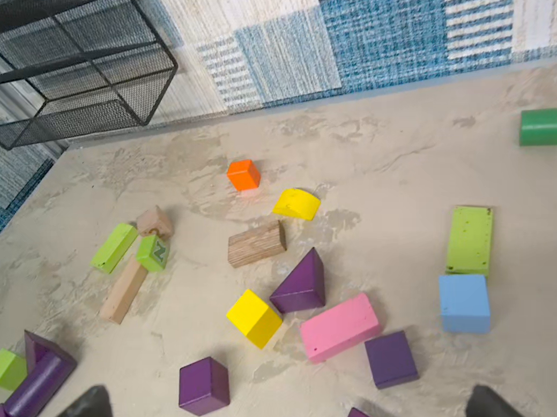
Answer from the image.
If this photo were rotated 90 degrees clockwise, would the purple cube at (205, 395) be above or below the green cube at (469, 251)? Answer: Above.
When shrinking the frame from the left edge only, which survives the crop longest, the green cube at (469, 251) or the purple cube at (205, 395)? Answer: The green cube.
